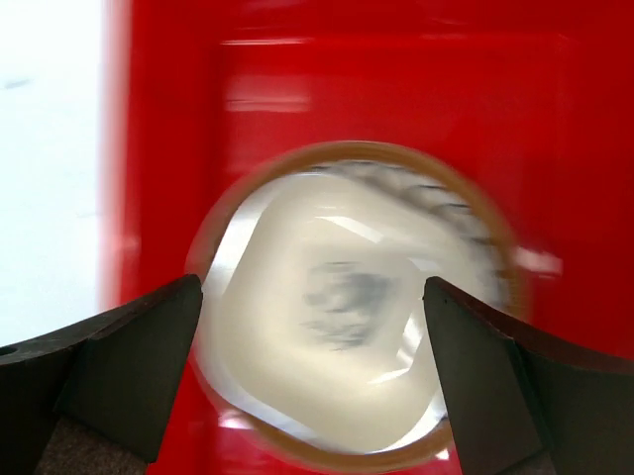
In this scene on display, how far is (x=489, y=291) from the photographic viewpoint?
22.8 cm

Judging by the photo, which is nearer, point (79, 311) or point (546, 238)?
point (546, 238)

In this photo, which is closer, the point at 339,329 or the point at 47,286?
the point at 339,329

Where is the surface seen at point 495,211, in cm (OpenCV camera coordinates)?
(11.4, -1.6, 26.0)

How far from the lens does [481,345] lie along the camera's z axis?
94 mm

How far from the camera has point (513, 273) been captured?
0.23m

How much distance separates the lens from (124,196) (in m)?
0.22

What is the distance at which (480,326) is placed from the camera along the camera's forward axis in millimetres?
95

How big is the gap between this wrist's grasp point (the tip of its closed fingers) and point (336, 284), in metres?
0.09

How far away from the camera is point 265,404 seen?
0.784ft

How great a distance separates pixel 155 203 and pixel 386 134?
0.16 meters

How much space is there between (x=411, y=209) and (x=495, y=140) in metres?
0.08

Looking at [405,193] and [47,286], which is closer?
[405,193]

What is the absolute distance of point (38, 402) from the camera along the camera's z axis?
6.6cm

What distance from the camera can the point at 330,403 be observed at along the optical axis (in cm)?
24.0

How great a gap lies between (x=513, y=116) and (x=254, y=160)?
7.06 inches

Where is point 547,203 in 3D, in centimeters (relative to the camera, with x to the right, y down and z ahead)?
(14.6, -2.1, 25.4)

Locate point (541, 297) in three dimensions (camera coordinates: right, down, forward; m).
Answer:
(0.143, 0.042, 0.256)

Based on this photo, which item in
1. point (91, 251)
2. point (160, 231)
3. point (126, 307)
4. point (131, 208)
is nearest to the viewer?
point (126, 307)

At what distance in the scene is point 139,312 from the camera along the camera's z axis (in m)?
0.10

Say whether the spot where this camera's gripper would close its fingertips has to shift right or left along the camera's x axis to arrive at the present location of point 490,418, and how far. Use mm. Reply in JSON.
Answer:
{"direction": "right", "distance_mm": 44}

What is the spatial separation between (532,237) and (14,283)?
388mm

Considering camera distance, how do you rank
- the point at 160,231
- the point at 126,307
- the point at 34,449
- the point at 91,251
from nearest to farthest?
the point at 34,449, the point at 126,307, the point at 160,231, the point at 91,251

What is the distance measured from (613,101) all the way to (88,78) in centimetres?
34.5

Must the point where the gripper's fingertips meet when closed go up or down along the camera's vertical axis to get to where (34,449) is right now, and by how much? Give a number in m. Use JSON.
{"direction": "down", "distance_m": 0.019}

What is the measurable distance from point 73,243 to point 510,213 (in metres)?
0.32

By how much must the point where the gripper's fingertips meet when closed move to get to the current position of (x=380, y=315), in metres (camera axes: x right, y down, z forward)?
(0.039, 0.029, 0.084)
